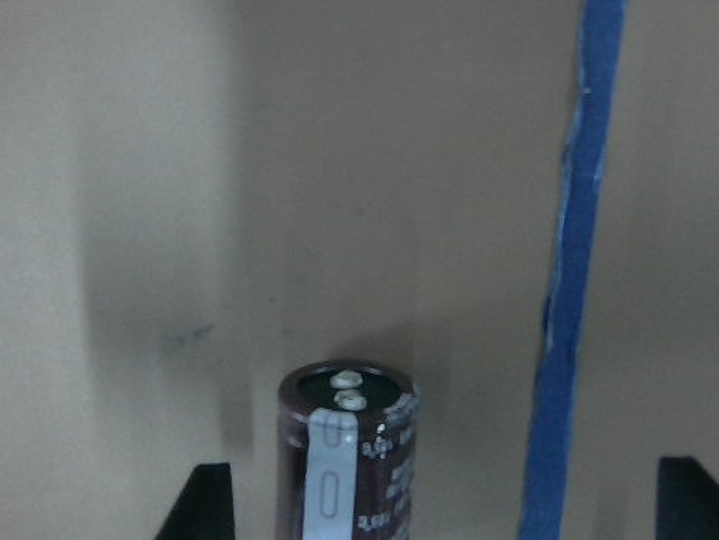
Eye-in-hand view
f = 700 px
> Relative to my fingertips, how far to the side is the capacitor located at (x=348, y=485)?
left by 2.0 centimeters
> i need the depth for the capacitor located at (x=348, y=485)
13.6 centimeters
